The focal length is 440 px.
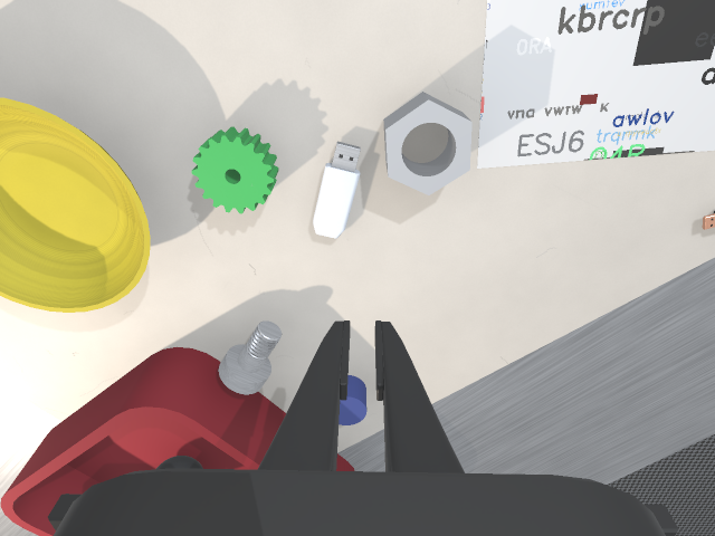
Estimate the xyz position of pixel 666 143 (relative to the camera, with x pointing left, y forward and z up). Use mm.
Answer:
(-154, 222, 62)

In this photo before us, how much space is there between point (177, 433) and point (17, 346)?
0.12 m

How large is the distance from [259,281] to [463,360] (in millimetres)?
143

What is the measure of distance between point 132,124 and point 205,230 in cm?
6.3

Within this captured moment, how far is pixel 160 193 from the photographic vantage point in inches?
9.30

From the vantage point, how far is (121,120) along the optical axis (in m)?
0.22

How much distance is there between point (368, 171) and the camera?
0.23m

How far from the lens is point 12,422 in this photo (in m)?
0.33

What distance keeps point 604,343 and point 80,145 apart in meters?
0.32

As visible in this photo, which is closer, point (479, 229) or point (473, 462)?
point (479, 229)

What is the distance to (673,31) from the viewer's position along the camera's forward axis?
0.20 meters

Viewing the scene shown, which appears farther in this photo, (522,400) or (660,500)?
(660,500)

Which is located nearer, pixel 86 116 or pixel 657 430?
pixel 86 116

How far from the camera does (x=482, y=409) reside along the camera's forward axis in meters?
0.32

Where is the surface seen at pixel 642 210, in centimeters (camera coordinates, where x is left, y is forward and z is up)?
(-15.5, 24.1, 3.1)

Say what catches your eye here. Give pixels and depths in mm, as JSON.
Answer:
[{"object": "gear", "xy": [240, 159], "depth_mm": 209}, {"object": "bin", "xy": [145, 440], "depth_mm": 335}, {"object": "cap", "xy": [354, 402], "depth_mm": 290}, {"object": "bowl", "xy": [65, 216], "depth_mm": 239}, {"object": "bolt", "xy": [249, 361], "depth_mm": 267}, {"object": "plug", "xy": [336, 191], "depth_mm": 228}]

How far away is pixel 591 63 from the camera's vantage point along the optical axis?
0.20 m

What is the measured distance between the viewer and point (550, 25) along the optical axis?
195mm
